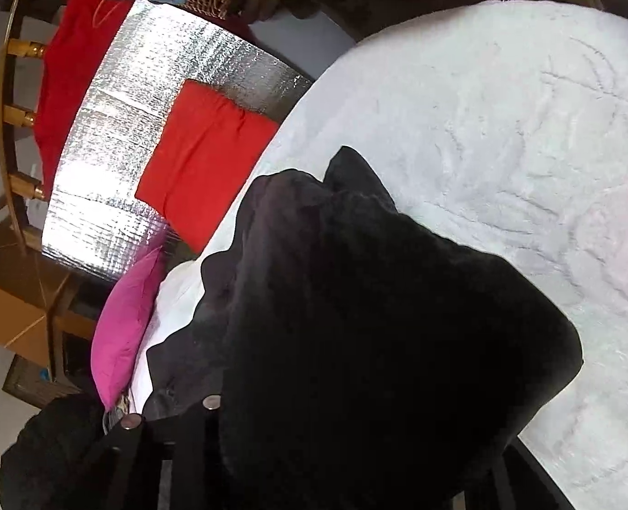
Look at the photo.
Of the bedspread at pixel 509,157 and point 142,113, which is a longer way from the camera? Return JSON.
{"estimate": "point 142,113"}
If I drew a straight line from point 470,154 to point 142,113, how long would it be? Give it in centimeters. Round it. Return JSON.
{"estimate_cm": 87}
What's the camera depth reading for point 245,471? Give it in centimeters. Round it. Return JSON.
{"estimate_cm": 6}
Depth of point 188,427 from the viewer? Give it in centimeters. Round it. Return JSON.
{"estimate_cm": 6}
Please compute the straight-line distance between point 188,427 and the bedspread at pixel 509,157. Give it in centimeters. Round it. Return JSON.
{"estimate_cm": 18}
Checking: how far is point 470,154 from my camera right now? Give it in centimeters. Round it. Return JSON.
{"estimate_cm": 14}
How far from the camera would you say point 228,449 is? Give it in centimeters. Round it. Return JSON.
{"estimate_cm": 6}
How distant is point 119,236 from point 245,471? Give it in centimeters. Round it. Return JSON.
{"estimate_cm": 101}
